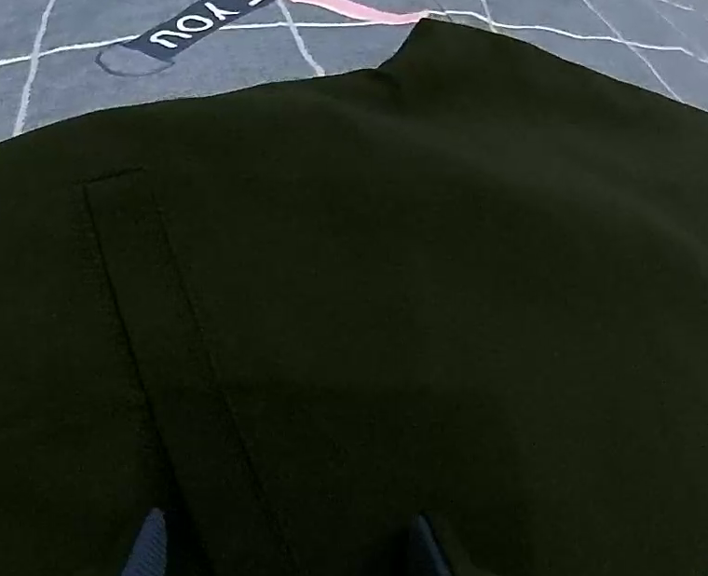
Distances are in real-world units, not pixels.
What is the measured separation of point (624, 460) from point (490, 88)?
0.514 feet

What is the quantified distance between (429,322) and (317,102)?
0.267ft

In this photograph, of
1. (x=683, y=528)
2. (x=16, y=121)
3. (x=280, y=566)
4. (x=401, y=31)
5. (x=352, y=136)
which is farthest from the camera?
(x=401, y=31)

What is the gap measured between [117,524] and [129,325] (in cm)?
4.4

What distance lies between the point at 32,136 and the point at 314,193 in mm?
81

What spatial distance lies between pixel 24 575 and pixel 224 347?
66 millimetres

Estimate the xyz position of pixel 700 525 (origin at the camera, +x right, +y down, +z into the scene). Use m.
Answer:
(0.103, 0.063, 0.134)

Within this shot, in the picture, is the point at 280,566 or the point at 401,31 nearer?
the point at 280,566

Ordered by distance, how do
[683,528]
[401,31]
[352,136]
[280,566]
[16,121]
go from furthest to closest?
[401,31]
[16,121]
[352,136]
[683,528]
[280,566]

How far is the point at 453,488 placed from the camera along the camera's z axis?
122 millimetres

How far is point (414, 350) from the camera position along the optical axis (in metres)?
0.137

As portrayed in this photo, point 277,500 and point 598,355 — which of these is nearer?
point 277,500

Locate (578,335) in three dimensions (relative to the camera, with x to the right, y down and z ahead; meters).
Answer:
(0.064, 0.012, 0.155)

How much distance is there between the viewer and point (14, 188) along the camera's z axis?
0.129m

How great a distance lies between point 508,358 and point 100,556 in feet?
0.353

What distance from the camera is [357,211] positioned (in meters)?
0.154

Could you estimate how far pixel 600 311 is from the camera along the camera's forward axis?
163 millimetres

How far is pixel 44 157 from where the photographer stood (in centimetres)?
13.6

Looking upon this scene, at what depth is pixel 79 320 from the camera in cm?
11.7

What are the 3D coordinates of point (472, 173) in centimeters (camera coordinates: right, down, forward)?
(3.8, -3.6, 17.7)

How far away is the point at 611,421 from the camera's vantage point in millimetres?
143

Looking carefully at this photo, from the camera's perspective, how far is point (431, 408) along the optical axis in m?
0.130
